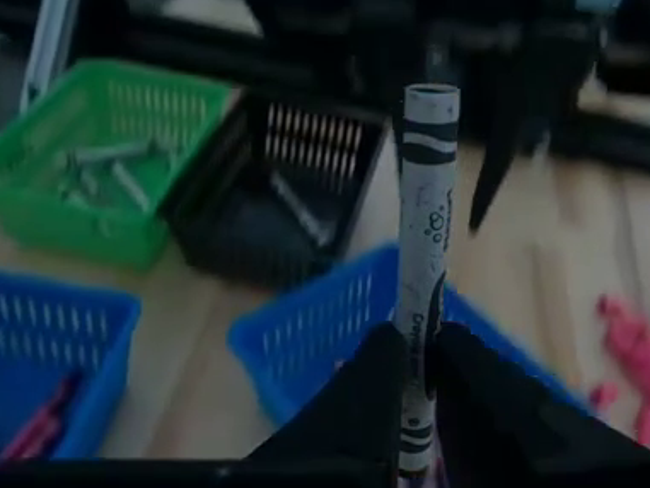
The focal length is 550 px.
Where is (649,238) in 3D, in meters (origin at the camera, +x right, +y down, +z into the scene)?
(0.266, -0.005, 0.433)

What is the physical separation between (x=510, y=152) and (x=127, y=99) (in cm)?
32.5

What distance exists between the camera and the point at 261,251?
1.053 ft

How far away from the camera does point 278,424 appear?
0.27 meters

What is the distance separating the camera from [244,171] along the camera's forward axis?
16.92 inches

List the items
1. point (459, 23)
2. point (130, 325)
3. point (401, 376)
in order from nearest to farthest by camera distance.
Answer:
point (401, 376), point (459, 23), point (130, 325)

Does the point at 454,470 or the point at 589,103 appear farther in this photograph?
the point at 589,103

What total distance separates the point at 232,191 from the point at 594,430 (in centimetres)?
36.9

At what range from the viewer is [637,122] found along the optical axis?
1.723 feet

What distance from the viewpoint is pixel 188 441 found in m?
0.28

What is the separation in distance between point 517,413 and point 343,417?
2.2 centimetres

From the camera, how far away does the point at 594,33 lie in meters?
0.20

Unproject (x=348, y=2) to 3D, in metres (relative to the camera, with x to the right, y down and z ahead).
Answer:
(0.010, -0.096, 0.220)

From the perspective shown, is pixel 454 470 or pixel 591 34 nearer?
pixel 454 470

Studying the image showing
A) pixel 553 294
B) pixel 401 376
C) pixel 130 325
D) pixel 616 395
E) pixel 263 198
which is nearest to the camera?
pixel 401 376

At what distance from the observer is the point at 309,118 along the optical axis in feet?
1.40

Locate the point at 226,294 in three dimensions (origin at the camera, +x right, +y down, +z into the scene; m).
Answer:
(-0.061, 0.032, 0.352)

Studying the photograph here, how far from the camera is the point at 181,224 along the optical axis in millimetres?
318

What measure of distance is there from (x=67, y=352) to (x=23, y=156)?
0.15 m

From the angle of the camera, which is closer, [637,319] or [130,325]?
[130,325]

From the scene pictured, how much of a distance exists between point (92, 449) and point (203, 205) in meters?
0.17

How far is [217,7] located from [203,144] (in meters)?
0.34

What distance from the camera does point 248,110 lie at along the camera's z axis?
0.42 m
